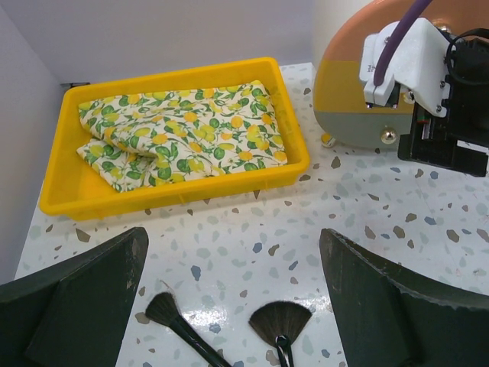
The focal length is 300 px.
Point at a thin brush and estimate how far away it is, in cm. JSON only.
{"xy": [280, 320], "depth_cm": 35.2}
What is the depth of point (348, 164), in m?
0.474
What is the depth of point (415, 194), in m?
0.440
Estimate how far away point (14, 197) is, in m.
0.468
